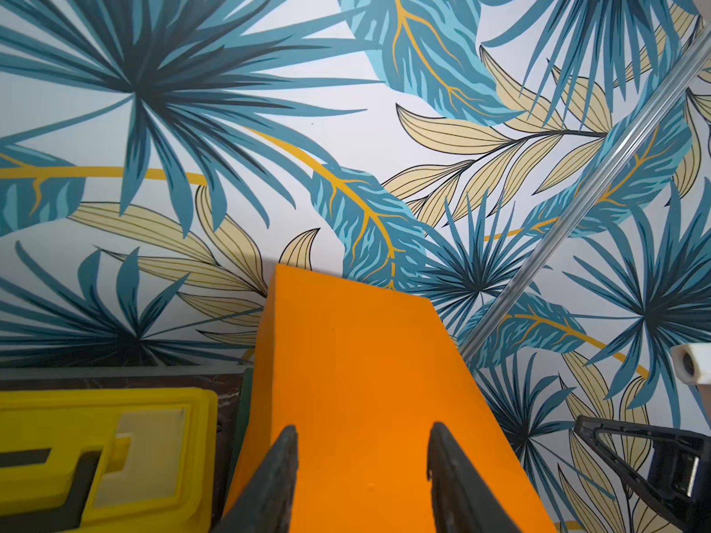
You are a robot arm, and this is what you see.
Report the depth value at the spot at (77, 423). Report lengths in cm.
33.2 centimeters.
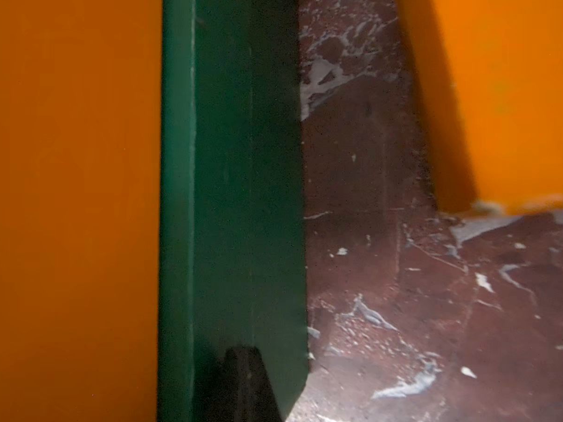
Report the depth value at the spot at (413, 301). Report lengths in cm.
17.7 centimeters.
